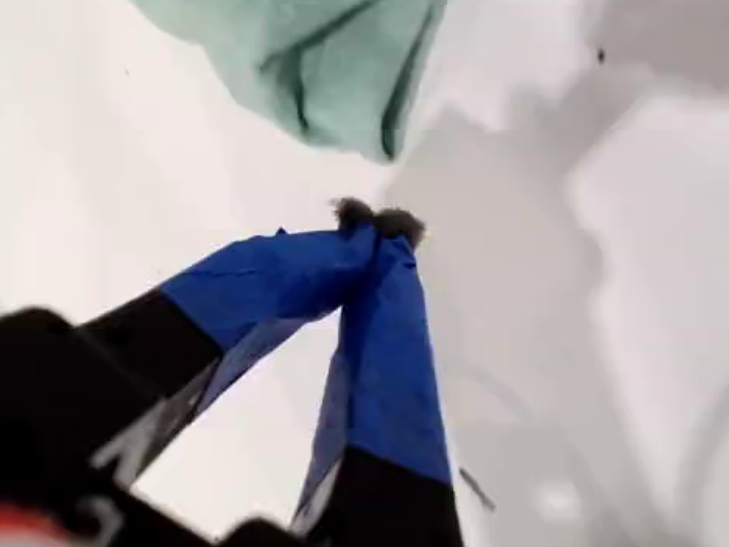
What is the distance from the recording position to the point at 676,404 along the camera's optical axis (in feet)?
0.699

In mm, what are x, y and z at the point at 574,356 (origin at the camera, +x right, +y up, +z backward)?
(63, -25, -230)

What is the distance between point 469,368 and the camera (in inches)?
9.81

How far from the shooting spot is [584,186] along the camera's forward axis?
0.717ft

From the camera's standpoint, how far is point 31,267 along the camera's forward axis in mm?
358

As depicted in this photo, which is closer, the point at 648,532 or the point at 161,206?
the point at 648,532

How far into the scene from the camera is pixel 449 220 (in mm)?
246

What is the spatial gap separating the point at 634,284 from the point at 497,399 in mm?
57

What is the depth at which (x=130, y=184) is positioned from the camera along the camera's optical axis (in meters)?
0.319

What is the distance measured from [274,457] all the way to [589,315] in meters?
0.136

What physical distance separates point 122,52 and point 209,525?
0.651 feet

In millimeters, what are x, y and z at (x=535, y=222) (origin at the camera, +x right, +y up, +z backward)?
(51, 15, -230)

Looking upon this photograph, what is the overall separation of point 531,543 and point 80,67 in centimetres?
25.9

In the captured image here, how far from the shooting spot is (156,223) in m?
0.314

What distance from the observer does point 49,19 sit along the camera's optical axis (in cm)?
33.1

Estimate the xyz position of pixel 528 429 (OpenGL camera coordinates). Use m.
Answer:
(0.052, -0.049, -0.241)

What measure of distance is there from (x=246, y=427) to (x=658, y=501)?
15.4 centimetres

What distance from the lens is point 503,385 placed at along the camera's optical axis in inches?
9.58

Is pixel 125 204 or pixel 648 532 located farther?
pixel 125 204

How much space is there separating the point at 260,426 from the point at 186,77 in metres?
0.138
